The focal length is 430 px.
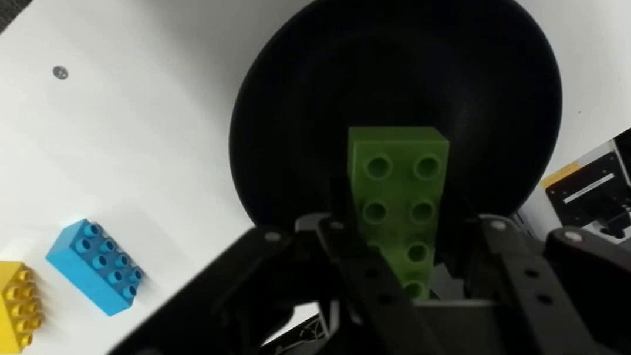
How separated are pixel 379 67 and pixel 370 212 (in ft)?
0.398

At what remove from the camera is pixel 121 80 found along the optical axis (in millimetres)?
254

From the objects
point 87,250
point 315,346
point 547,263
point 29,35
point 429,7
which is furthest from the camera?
point 315,346

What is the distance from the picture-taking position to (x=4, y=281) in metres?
0.293

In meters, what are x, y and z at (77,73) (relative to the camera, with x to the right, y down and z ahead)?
(-0.138, -0.060, 0.249)

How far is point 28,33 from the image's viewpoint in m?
0.236

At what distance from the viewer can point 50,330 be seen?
1.146 feet

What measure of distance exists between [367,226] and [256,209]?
0.091 metres

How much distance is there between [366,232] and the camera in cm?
16.2

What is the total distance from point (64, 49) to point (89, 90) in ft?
0.081

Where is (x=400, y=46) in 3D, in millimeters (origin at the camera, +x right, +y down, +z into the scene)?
(48, -74, 245)

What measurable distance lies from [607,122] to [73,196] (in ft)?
1.214

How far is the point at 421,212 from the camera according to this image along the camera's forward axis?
162mm

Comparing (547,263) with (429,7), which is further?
(429,7)

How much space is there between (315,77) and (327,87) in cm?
1.0

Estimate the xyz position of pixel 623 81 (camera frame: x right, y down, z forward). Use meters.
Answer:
(0.203, -0.063, 0.287)

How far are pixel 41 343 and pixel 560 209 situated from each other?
904 millimetres

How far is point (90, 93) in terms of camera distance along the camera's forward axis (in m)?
0.256

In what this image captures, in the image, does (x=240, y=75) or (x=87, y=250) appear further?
(x=87, y=250)

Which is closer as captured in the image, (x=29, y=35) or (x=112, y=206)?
(x=29, y=35)

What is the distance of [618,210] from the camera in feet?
2.764

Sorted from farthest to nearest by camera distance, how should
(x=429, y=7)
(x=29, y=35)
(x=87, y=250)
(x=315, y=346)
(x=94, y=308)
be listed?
(x=315, y=346), (x=94, y=308), (x=87, y=250), (x=29, y=35), (x=429, y=7)

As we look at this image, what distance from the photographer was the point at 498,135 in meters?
0.254
